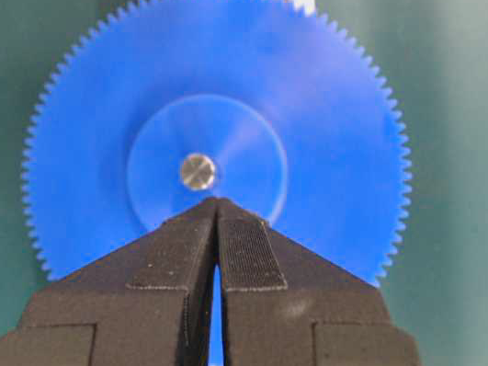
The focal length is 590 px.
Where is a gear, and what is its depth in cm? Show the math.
Position in the image: (233, 79)
Edge pixels: (30, 132), (406, 137)
Apparent span = √((406 - 30)² + (137 - 132)²) = 376 px
Actual span ≈ 15.0 cm
Distance = focal length · actual span / apparent span = 590 · 15.0 / 376 = 23.5 cm
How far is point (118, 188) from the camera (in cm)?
23.2
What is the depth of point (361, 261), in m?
0.222
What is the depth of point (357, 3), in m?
0.284
